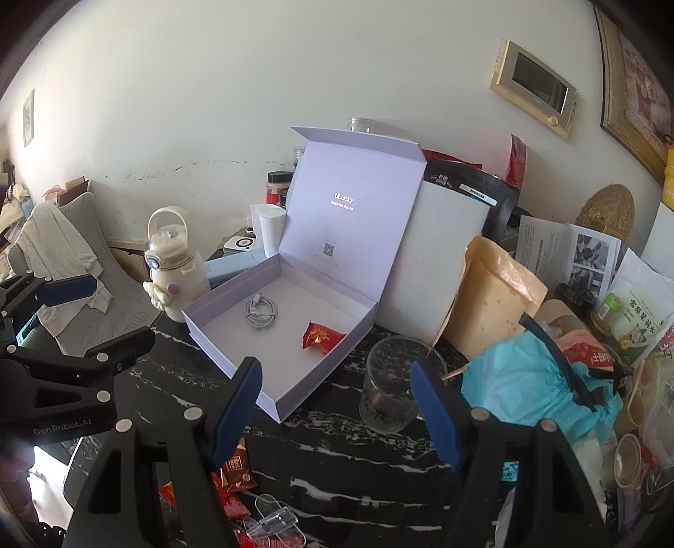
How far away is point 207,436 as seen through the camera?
0.06 metres

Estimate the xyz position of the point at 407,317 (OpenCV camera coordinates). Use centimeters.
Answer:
(11.6, 4.2, 40.6)

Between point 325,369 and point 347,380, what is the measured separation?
0.04 meters

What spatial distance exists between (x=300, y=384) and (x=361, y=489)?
0.488ft

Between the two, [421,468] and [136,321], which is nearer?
[421,468]

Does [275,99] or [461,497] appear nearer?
[461,497]

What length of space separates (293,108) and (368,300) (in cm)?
46.1

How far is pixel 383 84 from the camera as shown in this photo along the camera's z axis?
1.351 ft

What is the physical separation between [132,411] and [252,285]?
1.021 feet

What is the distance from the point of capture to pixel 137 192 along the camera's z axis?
663 mm

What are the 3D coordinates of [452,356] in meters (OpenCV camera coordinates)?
(0.197, 0.109, 0.394)

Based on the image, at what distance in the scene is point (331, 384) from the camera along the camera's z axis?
34.8 centimetres

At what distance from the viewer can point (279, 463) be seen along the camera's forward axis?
253 mm

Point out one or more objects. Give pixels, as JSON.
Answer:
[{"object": "glass", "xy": [398, 384]}, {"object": "box", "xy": [236, 356]}]

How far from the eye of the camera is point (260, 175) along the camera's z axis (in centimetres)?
59.2

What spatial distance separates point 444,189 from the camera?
1.037ft

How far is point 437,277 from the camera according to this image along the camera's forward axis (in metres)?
0.36

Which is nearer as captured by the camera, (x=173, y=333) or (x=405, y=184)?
(x=405, y=184)
